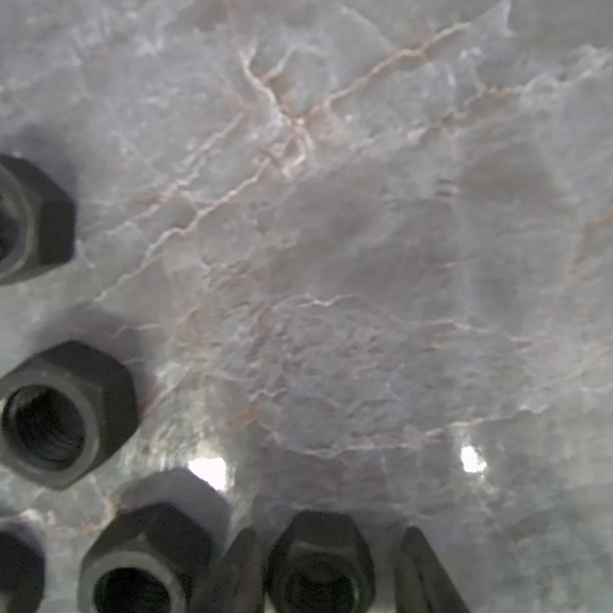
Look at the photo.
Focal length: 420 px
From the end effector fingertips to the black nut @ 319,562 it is 11 mm.
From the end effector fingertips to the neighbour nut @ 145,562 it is 38 mm.
